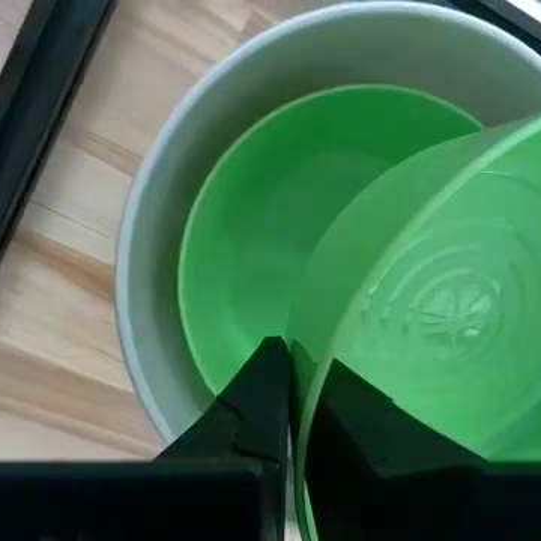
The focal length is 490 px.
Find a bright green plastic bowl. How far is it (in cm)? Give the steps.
Pixel: (328, 142)
Edges: (182, 316), (401, 89)
Size in pixels = sqrt((401 - 182)**2 + (316 - 89)**2) = 315 px
Real size ~ 10.2 cm
Distance from the camera = focal length * real size / size in pixels = 490 * 10.2 / 315 = 15.9 cm
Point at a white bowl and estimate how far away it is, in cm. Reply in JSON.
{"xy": [415, 45], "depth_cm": 13.9}
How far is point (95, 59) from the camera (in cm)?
18.8
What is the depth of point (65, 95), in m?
0.174
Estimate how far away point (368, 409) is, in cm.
7.2
